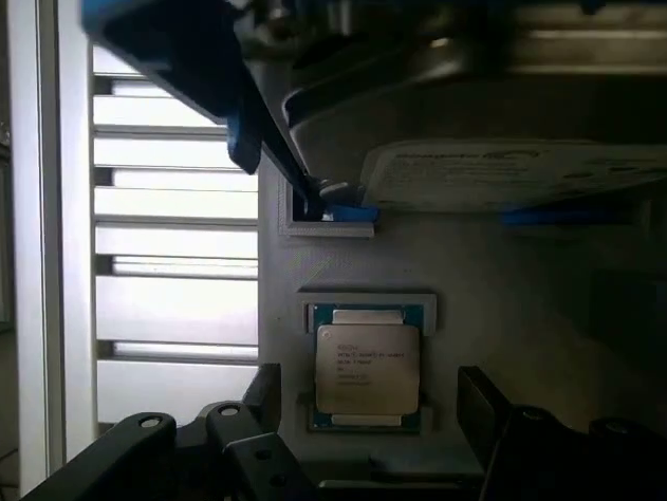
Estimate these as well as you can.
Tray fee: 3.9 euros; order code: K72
<question>How far off is the cpu seen at column 366, row 369 from whoever took this picture in cm? Reply in plain English.</question>
<answer>16.9 cm.</answer>
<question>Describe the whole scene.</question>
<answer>A processor sits in a grey holder on a grey surface, with black gripper fingers reaching in from the bottom edge. Above it is a metallic drive with a white label, held near some blue parts. To the left is a bright, silvery frame with horizontal slats.</answer>
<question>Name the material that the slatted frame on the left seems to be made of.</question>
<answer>Metal, likely aluminium.</answer>
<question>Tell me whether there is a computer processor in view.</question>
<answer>Yes, a computer processor is in view.</answer>
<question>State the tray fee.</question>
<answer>3.9 euros</answer>
<question>What is the depth value of pixel column 293, row 260 in cm? Reply in plain English.</question>
<answer>I'd estimate 18.1 cm.</answer>
<question>Estimate, in the real 3D scene, the distance from pixel column 578, row 369 to the cpu seen at column 366, row 369. Answer in cm. Reply in plain English.</question>
<answer>Around 9.5 cm.</answer>
